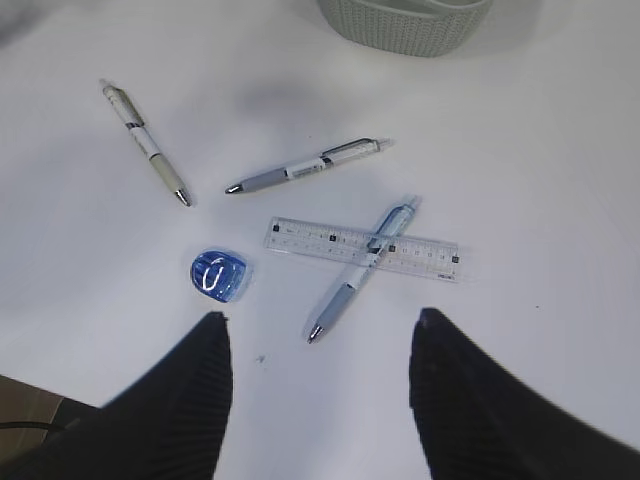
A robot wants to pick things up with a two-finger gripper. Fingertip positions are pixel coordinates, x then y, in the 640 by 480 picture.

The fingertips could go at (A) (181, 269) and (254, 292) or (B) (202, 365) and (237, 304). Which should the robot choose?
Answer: A

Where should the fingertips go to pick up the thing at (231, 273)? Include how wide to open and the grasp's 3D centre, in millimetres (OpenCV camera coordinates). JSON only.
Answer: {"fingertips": [[187, 259], [251, 291]], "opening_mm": 61, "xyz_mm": [-85, 45, 406]}

